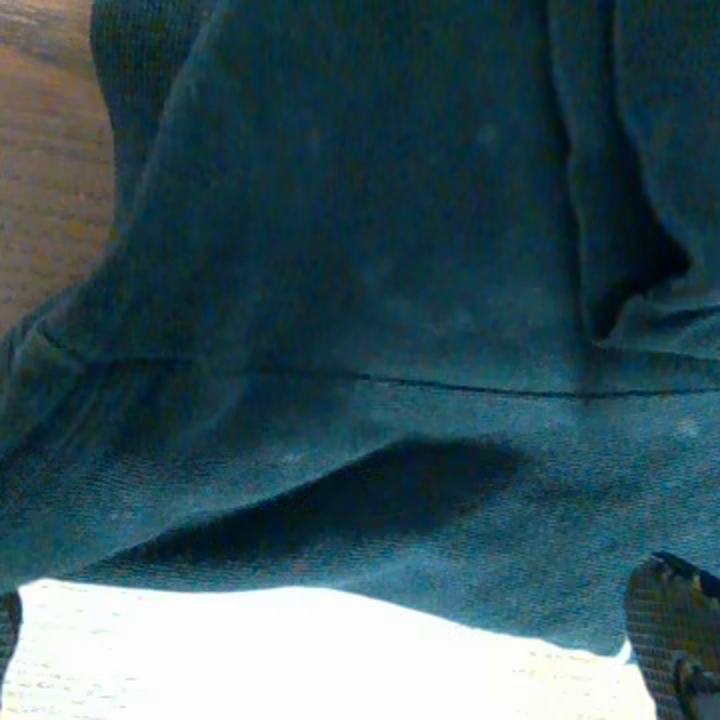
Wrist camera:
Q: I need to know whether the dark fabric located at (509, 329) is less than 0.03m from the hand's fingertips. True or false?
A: False
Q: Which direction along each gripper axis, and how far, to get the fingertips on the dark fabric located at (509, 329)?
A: Right: 0.033m, up: 0.028m and forward: 0.033m
